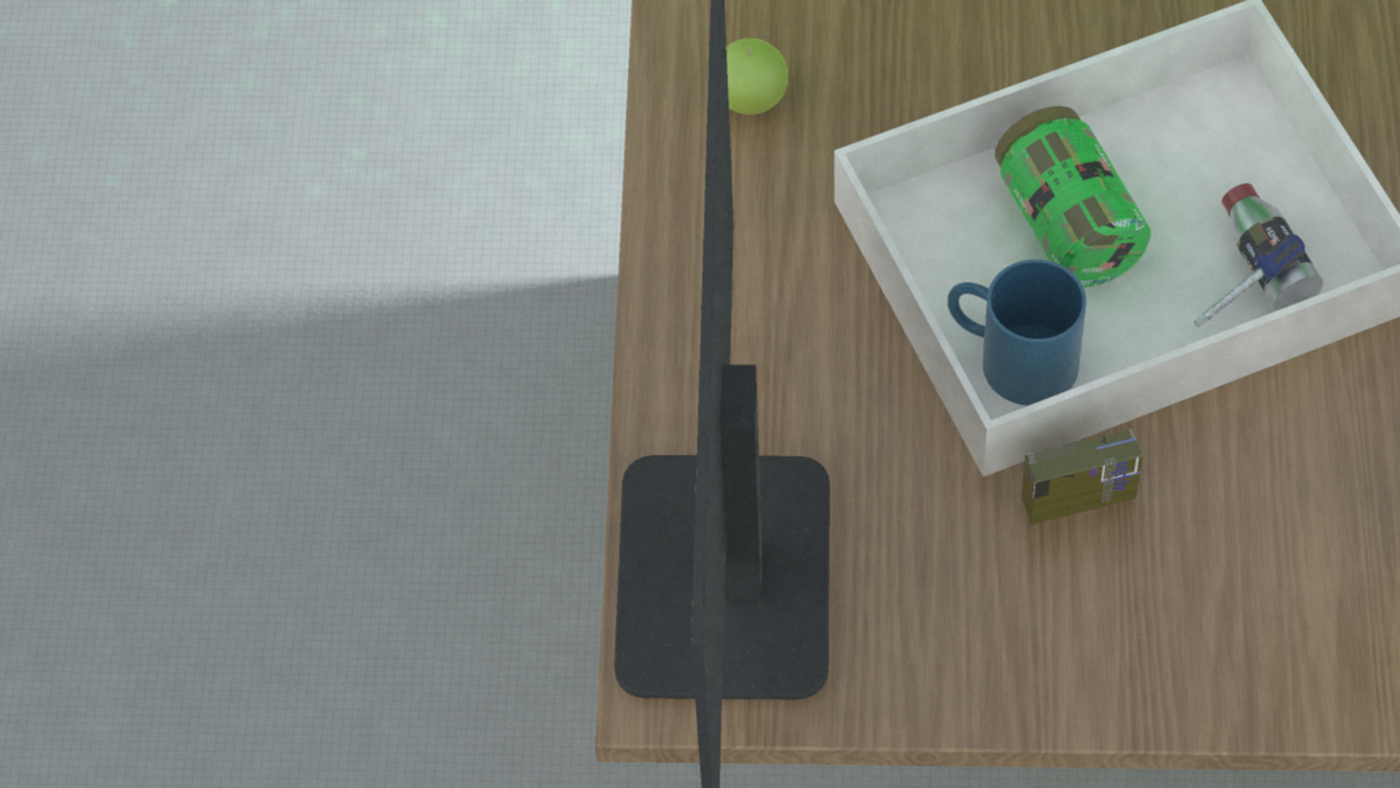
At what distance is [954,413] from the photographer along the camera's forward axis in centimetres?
288.0

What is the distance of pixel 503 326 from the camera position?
3815mm

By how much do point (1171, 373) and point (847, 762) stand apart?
16.43 inches

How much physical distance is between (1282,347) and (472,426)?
1125mm

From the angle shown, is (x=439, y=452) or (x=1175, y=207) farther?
(x=439, y=452)

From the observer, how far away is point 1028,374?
2.854 meters

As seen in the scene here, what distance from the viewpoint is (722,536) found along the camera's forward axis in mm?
2664

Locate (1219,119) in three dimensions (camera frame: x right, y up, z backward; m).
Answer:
(0.451, 0.238, -3.041)

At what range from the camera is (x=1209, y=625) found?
9.140 feet

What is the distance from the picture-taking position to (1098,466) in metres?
2.787

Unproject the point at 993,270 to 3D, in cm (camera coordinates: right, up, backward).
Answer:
(24.9, 10.5, -296.6)

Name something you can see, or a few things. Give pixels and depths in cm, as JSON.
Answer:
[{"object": "mug", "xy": [1028, 329], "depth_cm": 292.9}, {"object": "jar", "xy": [1072, 195], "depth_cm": 290.2}]

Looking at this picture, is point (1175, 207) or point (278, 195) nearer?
point (1175, 207)

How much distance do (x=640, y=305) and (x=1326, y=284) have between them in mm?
578

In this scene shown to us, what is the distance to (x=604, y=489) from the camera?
370.3cm

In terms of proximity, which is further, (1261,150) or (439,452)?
(439,452)

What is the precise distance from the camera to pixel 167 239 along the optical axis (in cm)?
388.9

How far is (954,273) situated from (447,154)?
1.106m
